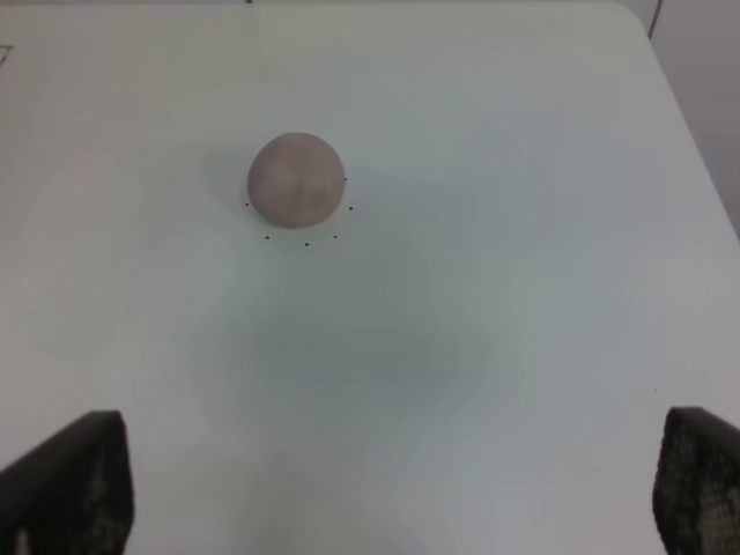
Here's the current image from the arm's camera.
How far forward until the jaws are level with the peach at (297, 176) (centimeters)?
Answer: 38.2
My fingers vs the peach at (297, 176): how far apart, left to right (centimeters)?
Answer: left 5.2
